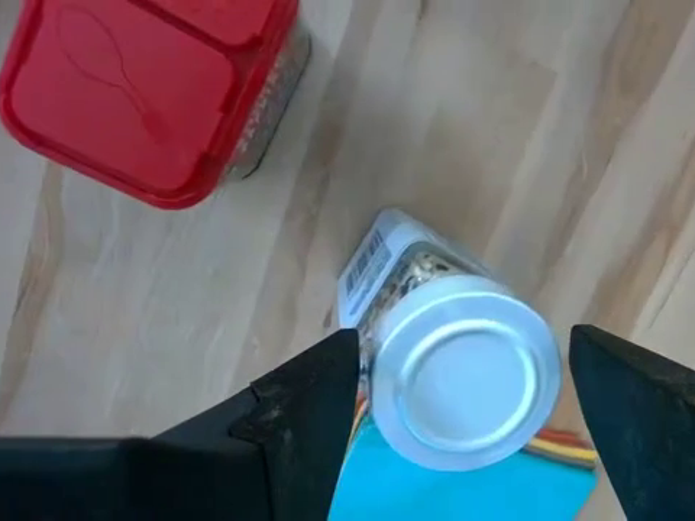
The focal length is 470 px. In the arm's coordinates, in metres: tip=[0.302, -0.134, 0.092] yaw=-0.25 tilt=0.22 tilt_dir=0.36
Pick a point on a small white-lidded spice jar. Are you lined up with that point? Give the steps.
Small white-lidded spice jar: pixel (459, 345)
Spot straight below the gripper: (459, 346)
Offset right in the picture ≈ -0.003 m
Offset up in the picture ≈ 0.005 m
Picture right, in the arm's axes = (cos(yaw), sin(yaw)) = (cos(-0.25), sin(-0.25)) = (0.969, -0.247)
Picture up, in the arm's axes = (-sin(yaw), cos(yaw)) = (0.247, 0.969)
Move = offset right × picture right + offset up × picture up = -0.003 × (0.969, -0.247) + 0.005 × (0.247, 0.969) = (-0.002, 0.006) m
Goal = tip + move = (0.302, -0.134) + (-0.002, 0.006) = (0.300, -0.128) m
Distance to move = √((-0.002)² + 0.006²) = 0.006 m
Lined up (within 0.02 m)? 0.006 < 0.02, so yes
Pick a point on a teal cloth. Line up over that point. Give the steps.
Teal cloth: pixel (526, 489)
Spot straight below the gripper: (459, 346)
Offset right in the picture ≈ 0.062 m
Offset up in the picture ≈ -0.118 m
Picture right, in the arm's axes = (cos(yaw), sin(yaw)) = (cos(-0.25), sin(-0.25)) = (0.969, -0.247)
Picture up, in the arm's axes = (-sin(yaw), cos(yaw)) = (0.247, 0.969)
Move = offset right × picture right + offset up × picture up = 0.062 × (0.969, -0.247) + (-0.118) × (0.247, 0.969) = (0.031, -0.130) m
Goal = tip + move = (0.302, -0.134) + (0.031, -0.130) = (0.333, -0.264) m
Distance to move = √(0.031² + (-0.130)²) = 0.134 m
Lined up already (within 0.02 m)? 0.134 ≥ 0.02, so no
